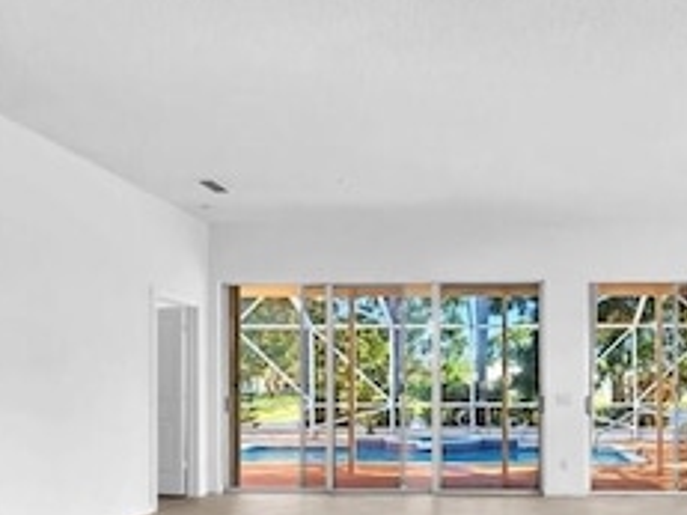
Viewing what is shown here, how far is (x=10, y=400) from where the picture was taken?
17.2 feet

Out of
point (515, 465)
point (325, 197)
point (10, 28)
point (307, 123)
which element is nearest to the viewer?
point (10, 28)

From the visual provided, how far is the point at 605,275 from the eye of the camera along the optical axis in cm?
710

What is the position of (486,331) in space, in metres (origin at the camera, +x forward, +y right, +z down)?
(8.82, 1.99, 1.02)

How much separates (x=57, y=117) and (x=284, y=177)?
172 centimetres

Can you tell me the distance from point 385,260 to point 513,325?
68.5 inches

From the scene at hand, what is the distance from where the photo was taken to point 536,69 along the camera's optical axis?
4121 mm

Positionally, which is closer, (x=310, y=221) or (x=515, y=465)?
(x=310, y=221)

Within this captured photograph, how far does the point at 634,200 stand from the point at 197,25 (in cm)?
436

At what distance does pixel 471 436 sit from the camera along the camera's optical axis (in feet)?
32.2

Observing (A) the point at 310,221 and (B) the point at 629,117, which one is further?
(A) the point at 310,221

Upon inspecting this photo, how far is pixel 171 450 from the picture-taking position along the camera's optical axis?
7.88 meters

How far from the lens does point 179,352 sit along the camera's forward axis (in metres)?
7.98

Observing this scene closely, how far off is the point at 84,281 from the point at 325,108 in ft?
8.50

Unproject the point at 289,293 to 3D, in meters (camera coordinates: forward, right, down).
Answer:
(8.71, -0.50, 0.53)

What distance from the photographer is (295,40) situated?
4.10 meters

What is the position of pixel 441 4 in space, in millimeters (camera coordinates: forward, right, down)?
(3577, 553, -1178)

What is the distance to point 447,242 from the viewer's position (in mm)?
7677

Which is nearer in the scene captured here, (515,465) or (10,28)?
(10,28)

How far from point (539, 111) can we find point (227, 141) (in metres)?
2.39

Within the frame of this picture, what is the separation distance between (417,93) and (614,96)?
126 cm

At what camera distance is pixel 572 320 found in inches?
279

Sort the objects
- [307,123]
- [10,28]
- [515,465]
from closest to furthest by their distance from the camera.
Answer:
[10,28]
[307,123]
[515,465]
